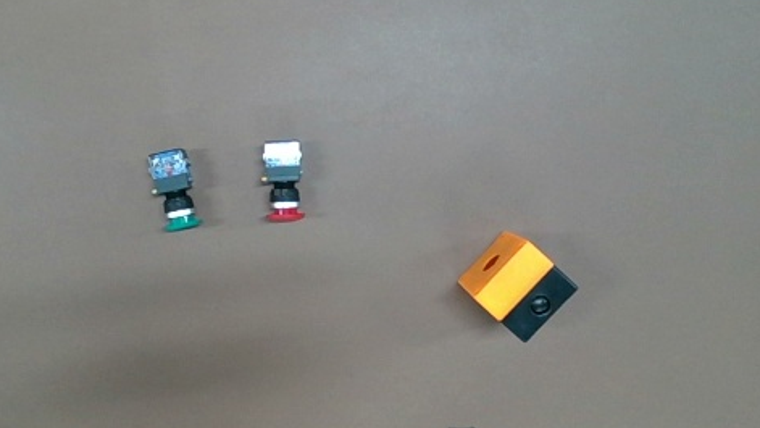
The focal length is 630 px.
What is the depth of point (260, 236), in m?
0.644
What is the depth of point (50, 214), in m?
0.647
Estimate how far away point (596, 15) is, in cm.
60.8
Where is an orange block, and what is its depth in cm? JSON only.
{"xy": [512, 267], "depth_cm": 56.3}
